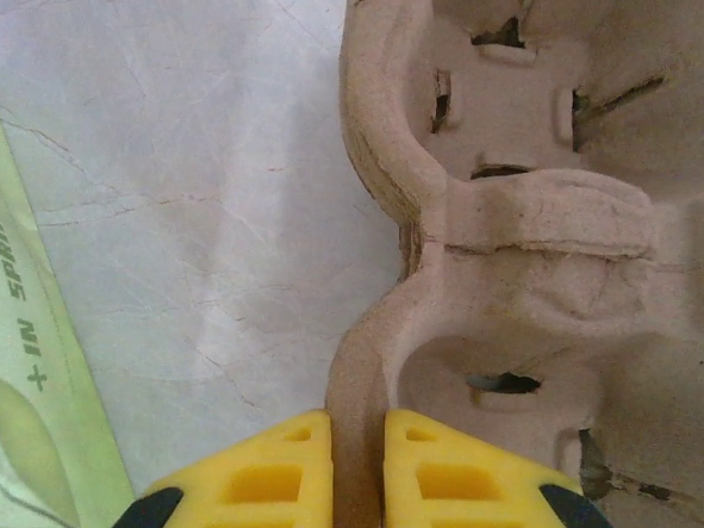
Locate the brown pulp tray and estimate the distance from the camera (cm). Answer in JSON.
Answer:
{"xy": [540, 247], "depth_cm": 9.4}

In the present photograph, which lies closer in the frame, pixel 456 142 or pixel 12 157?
pixel 456 142

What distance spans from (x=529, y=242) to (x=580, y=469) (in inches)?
2.89

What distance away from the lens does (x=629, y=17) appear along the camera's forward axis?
0.131 m

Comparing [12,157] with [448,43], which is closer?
[448,43]

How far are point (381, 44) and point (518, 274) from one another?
5.7 cm

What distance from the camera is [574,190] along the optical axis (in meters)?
0.096

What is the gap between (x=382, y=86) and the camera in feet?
0.320

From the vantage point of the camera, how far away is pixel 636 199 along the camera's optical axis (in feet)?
0.329

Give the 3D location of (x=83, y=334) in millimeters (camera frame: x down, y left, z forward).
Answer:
(26, 100, 174)

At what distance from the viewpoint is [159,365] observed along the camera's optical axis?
0.170 m

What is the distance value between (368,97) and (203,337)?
11.2 centimetres

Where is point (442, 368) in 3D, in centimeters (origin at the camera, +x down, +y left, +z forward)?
(2.7, -2.3, 12.0)

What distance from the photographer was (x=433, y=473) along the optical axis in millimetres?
70

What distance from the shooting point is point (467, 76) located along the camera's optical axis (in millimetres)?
151

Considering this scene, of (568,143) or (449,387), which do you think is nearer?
(449,387)

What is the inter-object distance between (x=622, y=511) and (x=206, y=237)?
0.508 ft

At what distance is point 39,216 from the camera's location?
0.602 ft
